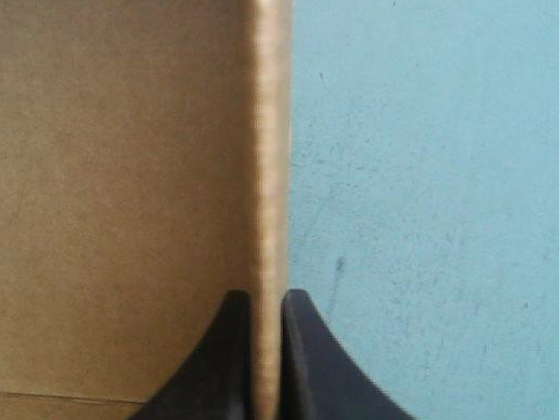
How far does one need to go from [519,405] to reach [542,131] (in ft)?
0.66

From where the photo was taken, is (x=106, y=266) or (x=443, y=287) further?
(x=443, y=287)

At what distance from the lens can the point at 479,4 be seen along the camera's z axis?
43.4 centimetres

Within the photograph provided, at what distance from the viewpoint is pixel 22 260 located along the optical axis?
0.17 meters

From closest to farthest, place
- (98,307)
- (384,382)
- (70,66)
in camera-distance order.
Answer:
(70,66), (98,307), (384,382)

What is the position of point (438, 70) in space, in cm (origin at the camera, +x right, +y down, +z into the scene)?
(12.4, -10.9, 41.8)

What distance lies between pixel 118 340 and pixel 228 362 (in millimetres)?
101

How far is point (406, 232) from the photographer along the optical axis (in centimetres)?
38.8

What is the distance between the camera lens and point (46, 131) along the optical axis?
157mm

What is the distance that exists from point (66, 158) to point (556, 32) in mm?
419

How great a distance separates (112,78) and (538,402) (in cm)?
35.8

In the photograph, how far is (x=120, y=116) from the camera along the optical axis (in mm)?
156

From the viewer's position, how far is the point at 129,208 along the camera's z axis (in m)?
0.16

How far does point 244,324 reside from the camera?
0.10m

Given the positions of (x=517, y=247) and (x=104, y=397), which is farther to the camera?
(x=517, y=247)

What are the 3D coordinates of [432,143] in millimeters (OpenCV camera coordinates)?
(115, -50, 405)

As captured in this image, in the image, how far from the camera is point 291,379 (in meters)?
0.09

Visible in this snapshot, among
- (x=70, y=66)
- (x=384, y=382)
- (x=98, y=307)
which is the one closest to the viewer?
(x=70, y=66)

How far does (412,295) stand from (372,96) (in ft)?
0.49

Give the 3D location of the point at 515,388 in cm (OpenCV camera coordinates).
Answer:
(16.0, 12.0, 37.5)

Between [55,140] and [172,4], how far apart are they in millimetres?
54

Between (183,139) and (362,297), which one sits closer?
(183,139)

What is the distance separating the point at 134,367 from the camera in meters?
0.18
